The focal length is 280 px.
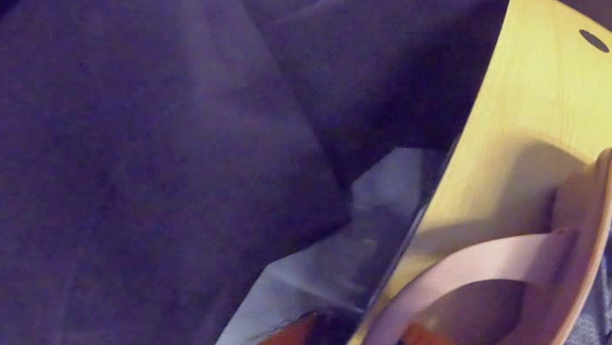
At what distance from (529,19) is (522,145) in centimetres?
24.3

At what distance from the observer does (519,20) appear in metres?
0.222

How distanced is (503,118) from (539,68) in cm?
10.8

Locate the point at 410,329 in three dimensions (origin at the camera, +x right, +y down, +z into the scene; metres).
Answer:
(0.050, 0.090, 0.111)

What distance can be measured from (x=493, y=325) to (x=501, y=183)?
117 millimetres

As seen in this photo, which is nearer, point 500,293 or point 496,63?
point 500,293

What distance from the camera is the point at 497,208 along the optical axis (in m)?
0.160

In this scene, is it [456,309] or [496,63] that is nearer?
[456,309]

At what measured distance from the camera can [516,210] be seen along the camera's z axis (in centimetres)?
15.5

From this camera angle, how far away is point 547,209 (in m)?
0.148

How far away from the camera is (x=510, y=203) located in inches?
6.23

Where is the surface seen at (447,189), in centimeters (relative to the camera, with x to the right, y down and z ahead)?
(9.6, 1.2, 17.2)

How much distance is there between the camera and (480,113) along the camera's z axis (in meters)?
0.188

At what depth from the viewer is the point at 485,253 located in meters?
0.107

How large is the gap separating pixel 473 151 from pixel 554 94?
0.135 metres

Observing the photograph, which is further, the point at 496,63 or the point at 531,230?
the point at 496,63

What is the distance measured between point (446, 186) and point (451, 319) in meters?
0.104

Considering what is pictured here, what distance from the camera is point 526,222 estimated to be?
0.150 meters

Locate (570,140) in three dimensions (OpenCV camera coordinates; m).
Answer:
(0.229, -0.041, 0.160)

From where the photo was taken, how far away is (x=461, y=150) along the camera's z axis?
180mm

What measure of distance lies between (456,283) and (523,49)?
28.7 centimetres
